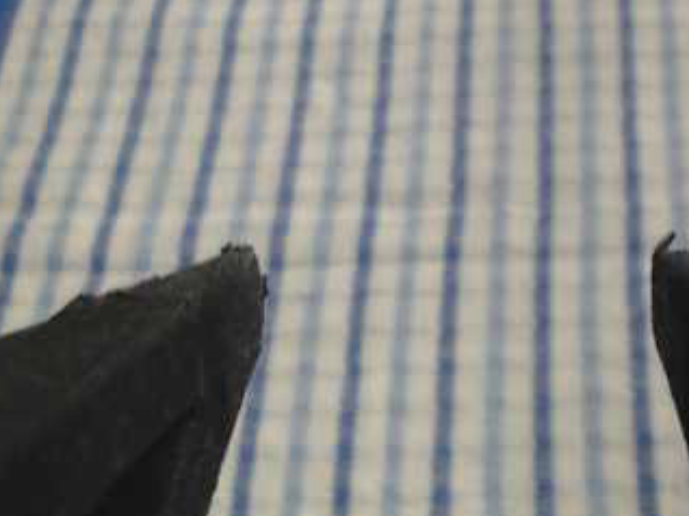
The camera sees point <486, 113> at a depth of 41 centimeters.
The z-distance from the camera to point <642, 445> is 33 centimeters.
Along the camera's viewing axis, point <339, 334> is 36 centimeters out.
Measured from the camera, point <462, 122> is 41 centimeters away.
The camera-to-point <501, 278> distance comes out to 37 centimeters.
